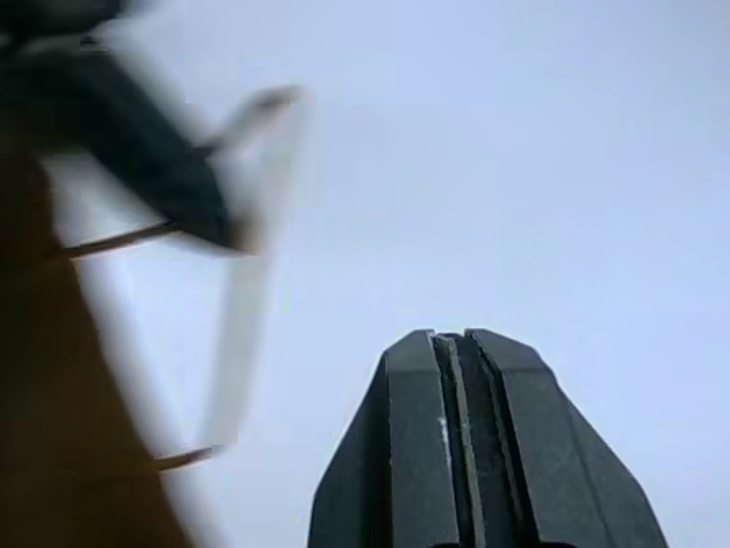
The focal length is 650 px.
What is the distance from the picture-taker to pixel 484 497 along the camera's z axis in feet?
0.21

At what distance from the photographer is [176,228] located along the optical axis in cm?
17.1

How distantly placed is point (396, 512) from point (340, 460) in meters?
0.01

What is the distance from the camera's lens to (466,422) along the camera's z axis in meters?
0.07

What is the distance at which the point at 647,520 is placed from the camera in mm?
62

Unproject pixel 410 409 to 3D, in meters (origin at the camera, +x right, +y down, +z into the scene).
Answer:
(0.005, 0.015, 0.070)

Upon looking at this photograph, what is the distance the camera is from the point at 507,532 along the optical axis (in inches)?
2.44

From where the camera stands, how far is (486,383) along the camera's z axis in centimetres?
7.5

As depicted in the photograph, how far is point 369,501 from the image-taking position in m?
0.06

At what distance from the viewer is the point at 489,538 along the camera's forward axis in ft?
0.20

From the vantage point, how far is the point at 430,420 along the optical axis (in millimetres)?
69

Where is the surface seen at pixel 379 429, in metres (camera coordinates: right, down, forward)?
(0.002, 0.017, 0.070)

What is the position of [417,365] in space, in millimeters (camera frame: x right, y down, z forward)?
(6, 11, 77)
